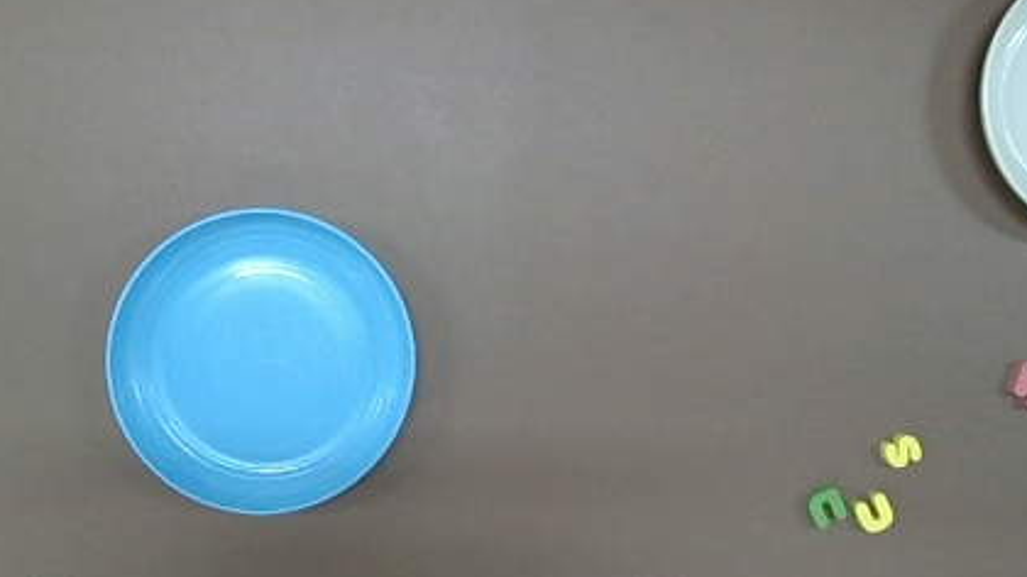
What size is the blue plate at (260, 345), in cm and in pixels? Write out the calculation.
Physical size ≈ 19.8 cm
Opposite edges: (106, 360), (414, 360)
Apparent size = 414 - 106 = 308 px
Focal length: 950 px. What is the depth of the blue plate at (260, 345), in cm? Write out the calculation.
Distance = focal length · physical size / apparent size = 950 · 19.8 / 308 = 61.1 cm
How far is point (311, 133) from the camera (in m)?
0.634
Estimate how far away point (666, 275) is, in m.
0.646
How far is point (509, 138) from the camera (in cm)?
64.0
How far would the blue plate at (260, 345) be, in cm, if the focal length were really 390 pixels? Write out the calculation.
Distance = focal length · physical size / apparent size = 390 · 19.8 / 308 = 25.1 cm
